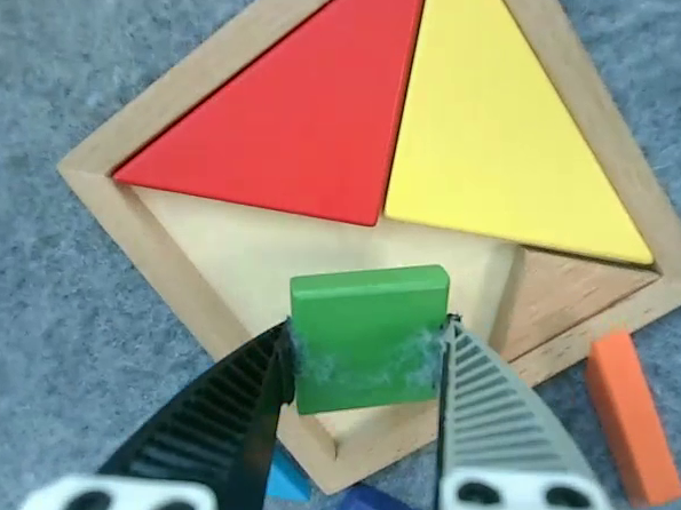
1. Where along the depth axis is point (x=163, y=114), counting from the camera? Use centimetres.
12.5cm
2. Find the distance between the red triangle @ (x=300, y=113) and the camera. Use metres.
0.121m
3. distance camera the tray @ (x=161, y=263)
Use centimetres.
13.5cm
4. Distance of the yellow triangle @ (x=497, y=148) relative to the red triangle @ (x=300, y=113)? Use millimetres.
46mm
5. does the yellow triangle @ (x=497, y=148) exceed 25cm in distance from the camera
nope
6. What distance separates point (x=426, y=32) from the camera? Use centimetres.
11.3cm
